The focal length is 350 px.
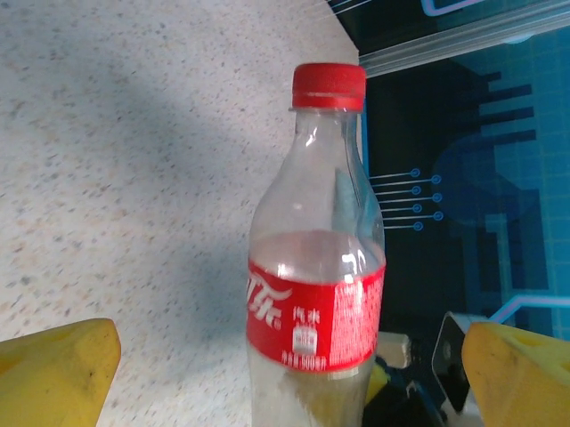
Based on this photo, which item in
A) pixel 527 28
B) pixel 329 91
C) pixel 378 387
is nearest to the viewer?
pixel 329 91

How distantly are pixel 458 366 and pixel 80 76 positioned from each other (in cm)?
27.9

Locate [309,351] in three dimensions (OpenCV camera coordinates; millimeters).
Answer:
(10, 59, 147)

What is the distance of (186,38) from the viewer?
11.45 inches

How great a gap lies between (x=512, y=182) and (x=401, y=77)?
313 millimetres

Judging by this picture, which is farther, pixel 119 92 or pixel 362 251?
pixel 119 92

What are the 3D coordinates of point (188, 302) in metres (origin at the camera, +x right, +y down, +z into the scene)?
(-0.076, 0.071, 0.272)

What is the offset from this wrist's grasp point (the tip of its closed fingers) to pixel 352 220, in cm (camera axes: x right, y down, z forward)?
(2.7, -3.1, 5.2)

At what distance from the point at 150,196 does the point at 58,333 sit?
178mm

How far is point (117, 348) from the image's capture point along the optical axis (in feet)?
0.309

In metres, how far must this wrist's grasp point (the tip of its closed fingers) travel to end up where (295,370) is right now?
0.067

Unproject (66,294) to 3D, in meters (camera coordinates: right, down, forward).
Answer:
(-0.124, 0.046, 0.194)

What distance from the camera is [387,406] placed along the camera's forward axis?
221 millimetres

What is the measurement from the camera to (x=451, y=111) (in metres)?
0.689

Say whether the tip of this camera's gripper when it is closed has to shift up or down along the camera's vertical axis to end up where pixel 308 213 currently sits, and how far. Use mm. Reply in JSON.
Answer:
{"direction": "up", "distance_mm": 34}

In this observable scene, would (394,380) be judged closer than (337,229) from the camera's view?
No

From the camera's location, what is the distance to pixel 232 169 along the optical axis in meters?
0.334

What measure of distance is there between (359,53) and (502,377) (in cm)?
77.6

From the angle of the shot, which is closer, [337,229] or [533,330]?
[337,229]

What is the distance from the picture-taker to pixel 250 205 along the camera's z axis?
355 millimetres

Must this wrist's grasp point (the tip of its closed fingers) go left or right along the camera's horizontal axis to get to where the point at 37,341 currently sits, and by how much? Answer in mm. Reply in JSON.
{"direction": "left", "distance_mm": 56}

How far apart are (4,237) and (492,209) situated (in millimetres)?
698

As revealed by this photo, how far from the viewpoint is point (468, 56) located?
26.86 inches

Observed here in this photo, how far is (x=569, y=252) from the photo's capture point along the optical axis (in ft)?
1.870

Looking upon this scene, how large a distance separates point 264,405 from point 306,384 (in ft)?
0.101

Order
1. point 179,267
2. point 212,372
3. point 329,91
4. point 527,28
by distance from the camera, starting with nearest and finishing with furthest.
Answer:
point 329,91 < point 179,267 < point 212,372 < point 527,28

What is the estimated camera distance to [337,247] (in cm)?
14.2
